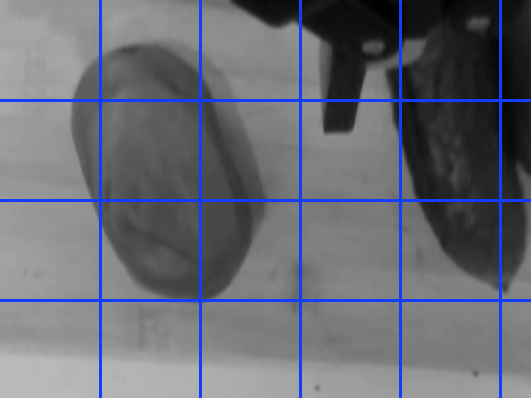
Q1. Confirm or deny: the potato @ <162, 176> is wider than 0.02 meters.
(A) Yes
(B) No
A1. A

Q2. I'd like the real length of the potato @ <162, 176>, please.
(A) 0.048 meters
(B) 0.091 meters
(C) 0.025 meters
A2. B

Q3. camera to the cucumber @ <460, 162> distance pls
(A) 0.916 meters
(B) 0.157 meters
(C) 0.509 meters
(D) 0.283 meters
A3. D

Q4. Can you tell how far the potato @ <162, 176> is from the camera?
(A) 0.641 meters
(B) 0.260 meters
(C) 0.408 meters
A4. B

